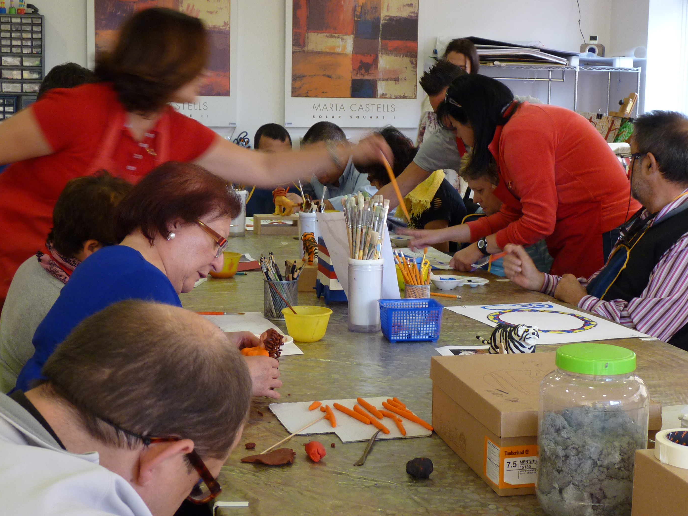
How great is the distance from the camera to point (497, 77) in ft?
19.5

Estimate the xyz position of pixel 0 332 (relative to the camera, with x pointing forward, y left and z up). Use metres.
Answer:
(1.76, 0.72, -0.15)

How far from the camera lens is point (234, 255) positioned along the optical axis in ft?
9.22

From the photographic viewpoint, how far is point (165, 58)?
6.83 ft

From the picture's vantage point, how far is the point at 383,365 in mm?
1718

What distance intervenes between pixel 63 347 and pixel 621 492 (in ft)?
2.23

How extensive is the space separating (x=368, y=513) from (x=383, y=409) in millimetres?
371

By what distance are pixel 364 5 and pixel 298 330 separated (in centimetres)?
439

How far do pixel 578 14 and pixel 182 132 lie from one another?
15.3 ft

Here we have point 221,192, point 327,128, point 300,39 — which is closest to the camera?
point 221,192

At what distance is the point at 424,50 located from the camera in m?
5.96

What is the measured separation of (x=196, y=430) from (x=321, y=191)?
4.15 metres

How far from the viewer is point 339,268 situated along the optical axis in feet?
7.39

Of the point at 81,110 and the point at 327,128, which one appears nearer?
the point at 81,110

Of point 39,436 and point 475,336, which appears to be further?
point 475,336

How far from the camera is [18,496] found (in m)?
0.66

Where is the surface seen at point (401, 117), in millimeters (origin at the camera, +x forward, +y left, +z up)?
(6009, -421, 1033)

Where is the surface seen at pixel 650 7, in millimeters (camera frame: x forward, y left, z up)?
(5680, -2170, 1772)

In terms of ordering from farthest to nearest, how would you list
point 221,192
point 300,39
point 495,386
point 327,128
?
point 300,39, point 327,128, point 221,192, point 495,386

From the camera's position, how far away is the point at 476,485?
1.15 meters

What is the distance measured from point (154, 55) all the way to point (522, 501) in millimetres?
1470

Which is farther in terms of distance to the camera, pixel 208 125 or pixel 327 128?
pixel 208 125

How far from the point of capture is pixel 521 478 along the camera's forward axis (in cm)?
112
